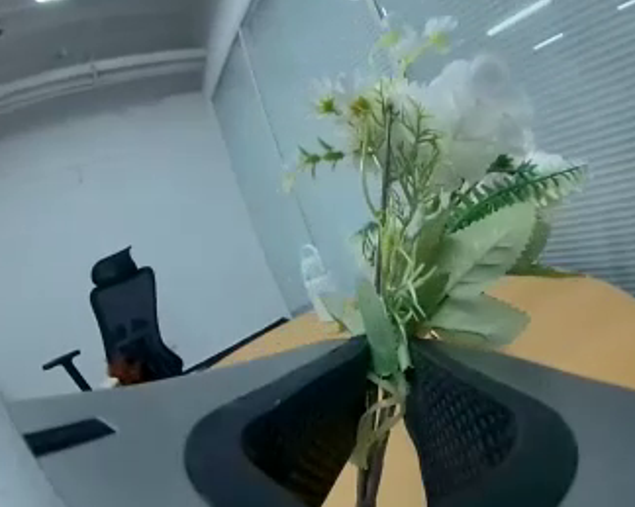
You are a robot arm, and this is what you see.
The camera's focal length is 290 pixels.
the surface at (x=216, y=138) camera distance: 274 cm.
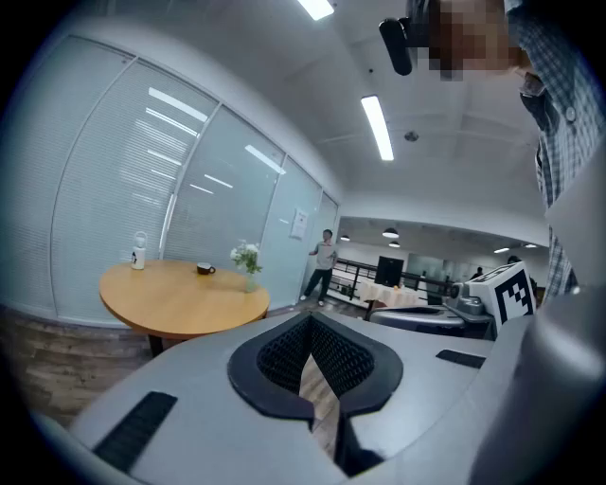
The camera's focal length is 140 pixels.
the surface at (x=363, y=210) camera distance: 325 cm.
